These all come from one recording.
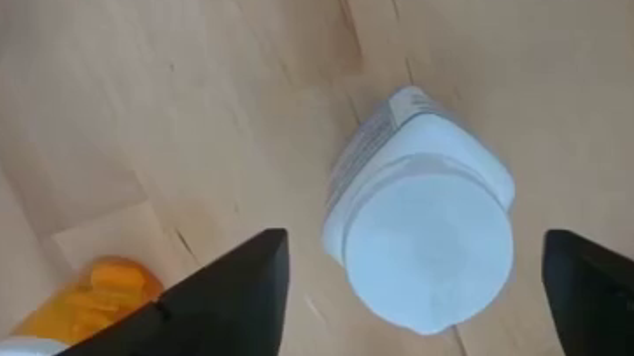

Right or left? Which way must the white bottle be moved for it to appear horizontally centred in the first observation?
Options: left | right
left
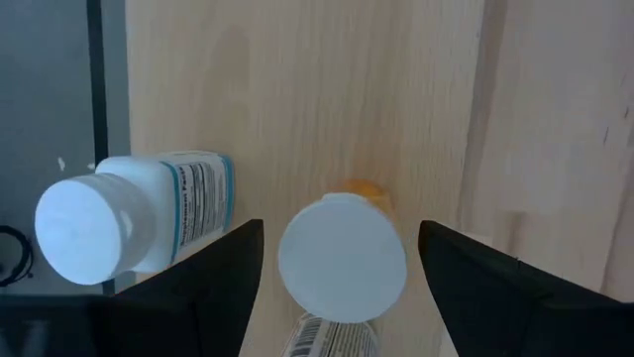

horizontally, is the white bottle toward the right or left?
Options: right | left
left
